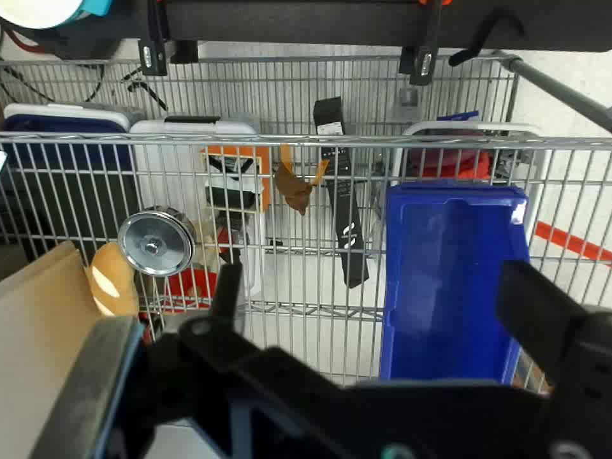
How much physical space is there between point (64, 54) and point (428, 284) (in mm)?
1082

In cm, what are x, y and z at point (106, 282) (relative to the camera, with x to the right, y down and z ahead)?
(-26.5, 7.1, 61.2)

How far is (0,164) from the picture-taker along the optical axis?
588mm

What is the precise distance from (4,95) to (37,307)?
0.938 meters

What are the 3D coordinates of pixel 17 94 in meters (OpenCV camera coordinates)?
(-0.792, -0.371, 1.262)

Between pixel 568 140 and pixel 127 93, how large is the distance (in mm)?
1065

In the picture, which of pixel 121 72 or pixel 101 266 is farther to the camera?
pixel 121 72

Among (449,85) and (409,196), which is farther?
(449,85)

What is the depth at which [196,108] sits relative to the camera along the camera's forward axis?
1.215 m

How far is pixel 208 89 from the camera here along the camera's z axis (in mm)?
1190

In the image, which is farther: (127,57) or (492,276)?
(127,57)

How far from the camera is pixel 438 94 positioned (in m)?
1.104

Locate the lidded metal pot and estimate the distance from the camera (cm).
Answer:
(155, 243), 59.9 cm

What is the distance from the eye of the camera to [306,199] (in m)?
0.573

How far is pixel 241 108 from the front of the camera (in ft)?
3.929

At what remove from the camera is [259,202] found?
1.020m

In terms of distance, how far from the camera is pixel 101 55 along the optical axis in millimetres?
1168

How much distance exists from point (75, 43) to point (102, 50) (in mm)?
63
